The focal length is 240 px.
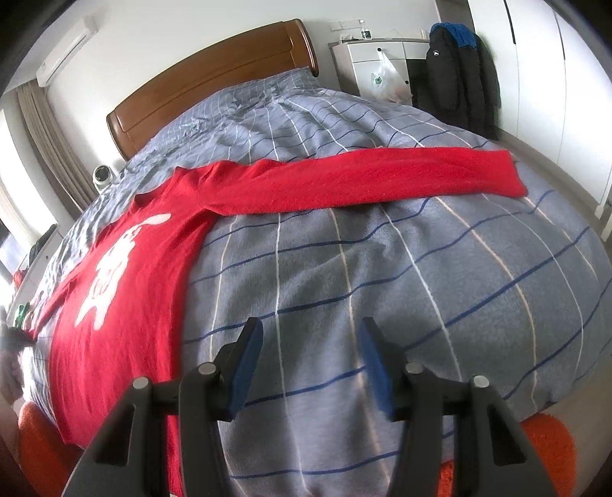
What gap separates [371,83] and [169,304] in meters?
1.651

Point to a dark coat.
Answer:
[459,77]

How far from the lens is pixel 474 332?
0.299ft

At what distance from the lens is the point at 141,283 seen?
196 mm

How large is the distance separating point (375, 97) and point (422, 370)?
1665mm

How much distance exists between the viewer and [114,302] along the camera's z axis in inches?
7.57

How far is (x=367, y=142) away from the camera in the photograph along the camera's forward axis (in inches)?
11.26

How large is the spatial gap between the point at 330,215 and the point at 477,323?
0.144 metres

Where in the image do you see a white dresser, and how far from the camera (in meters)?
(379, 65), 1.074 meters

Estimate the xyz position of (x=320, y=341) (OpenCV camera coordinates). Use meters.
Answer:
(0.007, 0.044, 0.128)

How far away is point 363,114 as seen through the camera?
13.26 inches

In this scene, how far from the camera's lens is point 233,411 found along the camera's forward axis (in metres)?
0.063

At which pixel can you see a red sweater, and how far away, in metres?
(126, 275), 0.218 metres

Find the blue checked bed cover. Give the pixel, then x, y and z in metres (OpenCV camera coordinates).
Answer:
[344,275], at (0.024, 0.008, 0.154)

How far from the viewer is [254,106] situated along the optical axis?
97.4 centimetres

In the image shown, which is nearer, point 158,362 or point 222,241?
point 158,362

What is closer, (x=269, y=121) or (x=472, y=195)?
(x=472, y=195)

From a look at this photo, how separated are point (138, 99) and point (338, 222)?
6.949ft

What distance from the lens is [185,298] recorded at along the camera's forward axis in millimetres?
173

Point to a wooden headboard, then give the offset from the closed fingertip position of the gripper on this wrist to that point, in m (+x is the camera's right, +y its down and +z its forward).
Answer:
[214,80], offset (-0.687, -1.368, 1.108)

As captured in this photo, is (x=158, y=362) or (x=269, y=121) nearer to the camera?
(x=158, y=362)

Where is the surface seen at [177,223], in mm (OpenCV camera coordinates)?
(-165, -50, 260)
